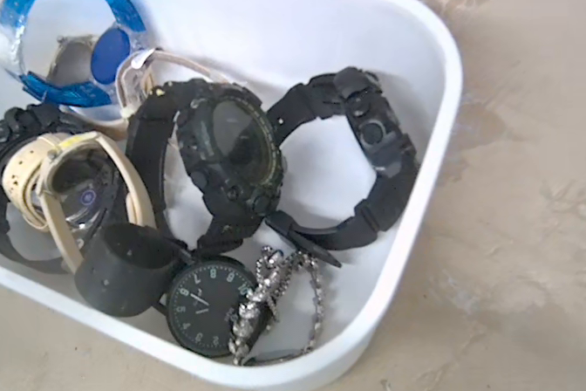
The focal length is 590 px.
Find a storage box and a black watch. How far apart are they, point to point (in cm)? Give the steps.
Storage box: at (281, 28), depth ≈ 28.6 cm
Black watch: at (211, 115), depth ≈ 23.4 cm
Gap in the image plane ≈ 5.8 cm
Depth gap = 28.6 − 23.4 = 5.2 cm
Distance = √(gap in the image plane² + depth gap²) = √(5.8² + 5.2²) = 7.8 cm
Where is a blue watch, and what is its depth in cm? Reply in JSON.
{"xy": [124, 38], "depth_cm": 32.7}
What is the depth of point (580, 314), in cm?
23.3
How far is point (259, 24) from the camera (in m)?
0.292
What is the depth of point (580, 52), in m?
0.286
